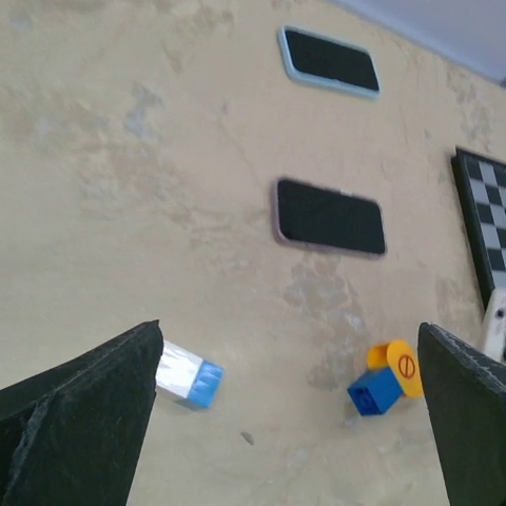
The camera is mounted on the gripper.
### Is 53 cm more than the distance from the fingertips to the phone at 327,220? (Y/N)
Y

